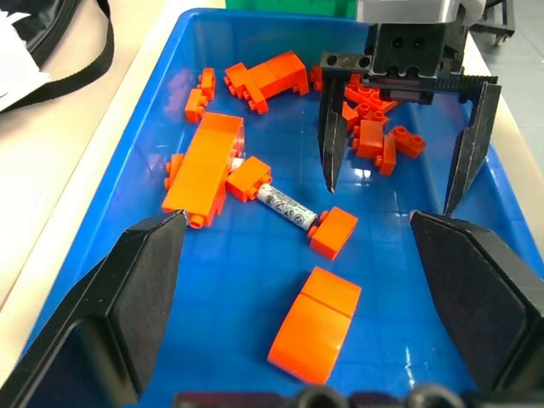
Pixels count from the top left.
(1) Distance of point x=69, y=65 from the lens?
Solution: Looks like 339 millimeters.
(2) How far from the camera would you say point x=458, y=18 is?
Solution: The depth is 180 millimeters.
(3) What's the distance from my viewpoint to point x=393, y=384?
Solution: Roughly 176 millimeters.
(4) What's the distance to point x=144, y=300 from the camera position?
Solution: That's 70 millimeters.
